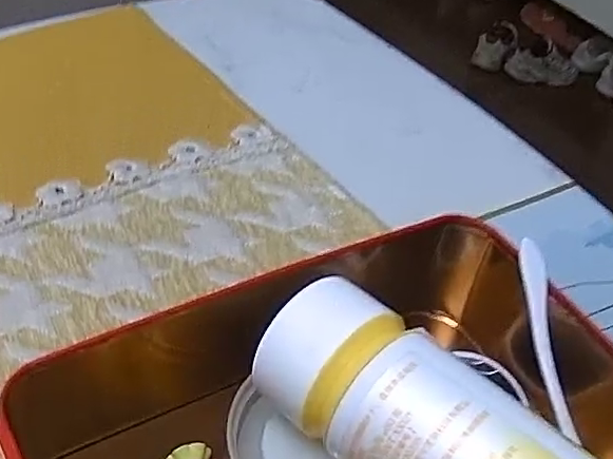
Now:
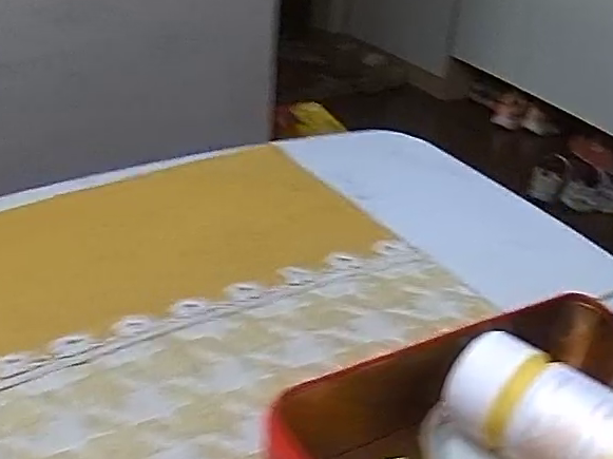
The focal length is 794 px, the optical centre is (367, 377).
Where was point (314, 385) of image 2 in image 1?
[68, 356]
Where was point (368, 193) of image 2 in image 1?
[235, 63]
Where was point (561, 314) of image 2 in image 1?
[444, 238]
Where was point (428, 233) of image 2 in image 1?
[303, 116]
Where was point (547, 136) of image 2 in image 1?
[496, 2]
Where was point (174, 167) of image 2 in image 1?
[14, 36]
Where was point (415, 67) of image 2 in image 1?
out of view
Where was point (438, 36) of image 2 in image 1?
out of view
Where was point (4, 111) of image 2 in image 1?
out of view
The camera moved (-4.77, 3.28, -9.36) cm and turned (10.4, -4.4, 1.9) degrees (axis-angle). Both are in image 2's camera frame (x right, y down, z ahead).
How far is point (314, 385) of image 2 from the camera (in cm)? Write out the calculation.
Same point in image 1: (68, 356)
Lens distortion: too large to triangulate
Depth ≈ 31.2 cm
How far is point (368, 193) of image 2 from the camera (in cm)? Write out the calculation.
Same point in image 1: (235, 63)
Lens distortion: too large to triangulate
Depth ≈ 56.8 cm
